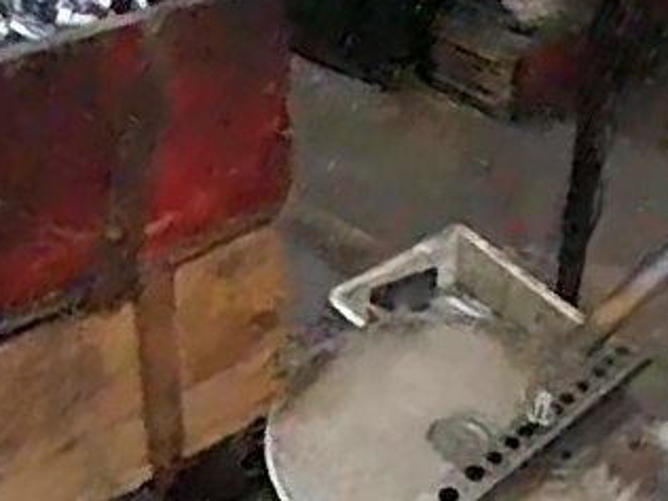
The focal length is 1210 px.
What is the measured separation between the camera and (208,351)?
728 mm

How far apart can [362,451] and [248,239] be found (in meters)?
0.171

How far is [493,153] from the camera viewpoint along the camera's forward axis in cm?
149.2

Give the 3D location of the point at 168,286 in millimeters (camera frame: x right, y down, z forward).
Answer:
(-95, 20, 686)

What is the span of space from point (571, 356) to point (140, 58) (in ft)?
0.938

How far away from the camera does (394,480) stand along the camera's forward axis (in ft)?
1.870

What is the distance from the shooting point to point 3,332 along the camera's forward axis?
0.627m

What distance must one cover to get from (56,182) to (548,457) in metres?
0.277

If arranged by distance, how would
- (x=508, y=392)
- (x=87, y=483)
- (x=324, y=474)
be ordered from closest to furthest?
(x=324, y=474) → (x=508, y=392) → (x=87, y=483)

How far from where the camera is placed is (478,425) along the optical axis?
0.612 meters

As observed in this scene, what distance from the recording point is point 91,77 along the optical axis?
574 mm

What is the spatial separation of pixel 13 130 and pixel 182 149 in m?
0.101

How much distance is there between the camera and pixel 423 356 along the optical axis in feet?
2.108

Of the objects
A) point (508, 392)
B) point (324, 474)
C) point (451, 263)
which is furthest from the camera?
point (451, 263)

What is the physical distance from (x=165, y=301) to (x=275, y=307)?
77 millimetres

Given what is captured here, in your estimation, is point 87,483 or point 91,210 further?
point 87,483

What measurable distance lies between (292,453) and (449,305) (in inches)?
12.79

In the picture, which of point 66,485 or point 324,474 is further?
point 66,485

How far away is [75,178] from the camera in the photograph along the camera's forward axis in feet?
1.992

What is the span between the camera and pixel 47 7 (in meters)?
0.666

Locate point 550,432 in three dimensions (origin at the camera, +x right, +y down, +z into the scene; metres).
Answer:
(0.102, 0.086, 0.586)

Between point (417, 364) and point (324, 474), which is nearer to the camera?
point (324, 474)

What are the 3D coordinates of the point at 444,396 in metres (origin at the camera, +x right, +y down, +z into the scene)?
(0.056, 0.073, 0.622)
